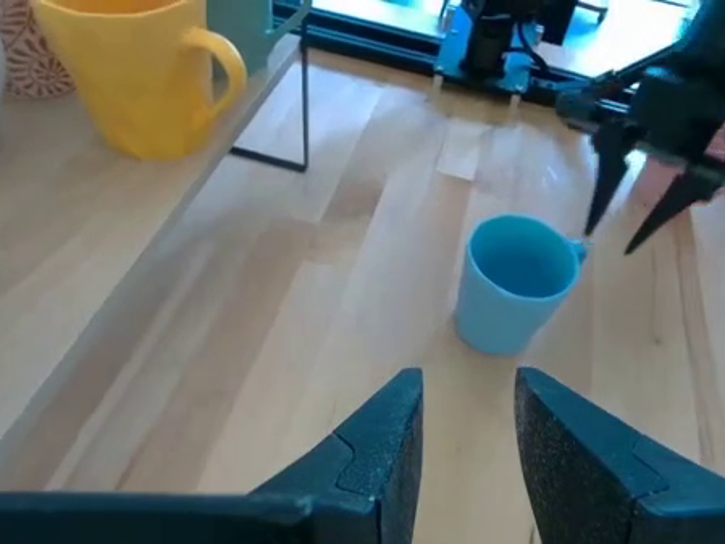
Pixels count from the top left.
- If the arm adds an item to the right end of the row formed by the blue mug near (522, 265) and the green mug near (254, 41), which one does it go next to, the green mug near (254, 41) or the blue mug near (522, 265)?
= the blue mug
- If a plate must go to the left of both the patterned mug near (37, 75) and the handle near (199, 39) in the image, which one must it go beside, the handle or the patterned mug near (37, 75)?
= the patterned mug
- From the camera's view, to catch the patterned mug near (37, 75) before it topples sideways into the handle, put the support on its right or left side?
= right
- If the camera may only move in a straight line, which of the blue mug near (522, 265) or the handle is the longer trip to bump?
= the blue mug
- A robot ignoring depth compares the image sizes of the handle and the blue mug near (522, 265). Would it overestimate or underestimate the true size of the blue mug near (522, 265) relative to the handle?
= underestimate
